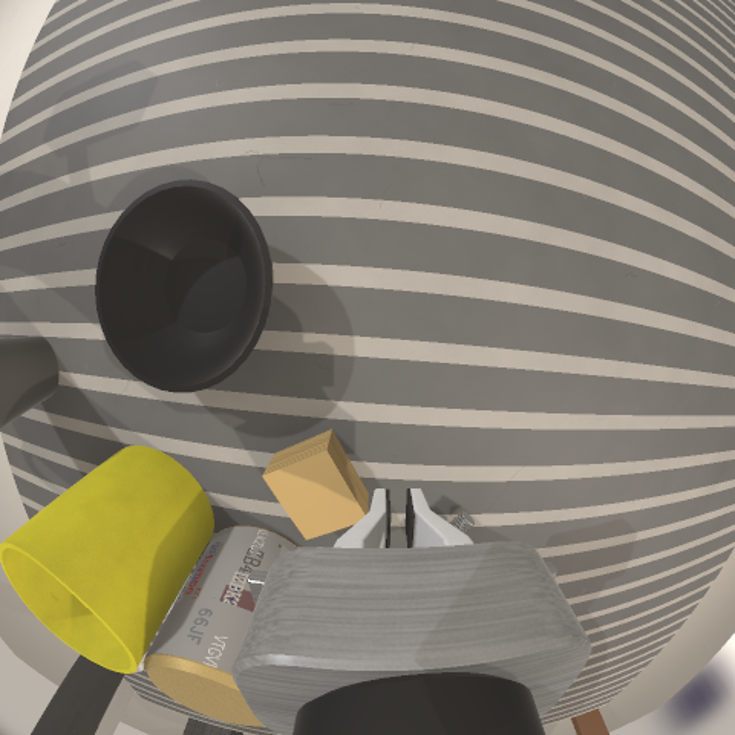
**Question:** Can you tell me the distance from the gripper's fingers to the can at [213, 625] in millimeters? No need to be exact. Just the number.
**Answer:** 104

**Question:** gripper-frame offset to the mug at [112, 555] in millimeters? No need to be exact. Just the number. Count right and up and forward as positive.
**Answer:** -125, -10, -49

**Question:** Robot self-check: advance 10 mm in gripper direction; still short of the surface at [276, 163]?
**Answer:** Yes

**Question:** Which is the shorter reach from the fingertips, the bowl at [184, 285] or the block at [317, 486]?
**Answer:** block

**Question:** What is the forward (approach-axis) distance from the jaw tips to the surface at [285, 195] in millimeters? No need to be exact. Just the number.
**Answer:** 29

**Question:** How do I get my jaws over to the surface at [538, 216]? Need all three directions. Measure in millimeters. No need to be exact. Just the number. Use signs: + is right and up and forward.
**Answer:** 75, 141, 32

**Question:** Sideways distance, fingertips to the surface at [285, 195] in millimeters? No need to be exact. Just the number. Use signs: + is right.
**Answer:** -55

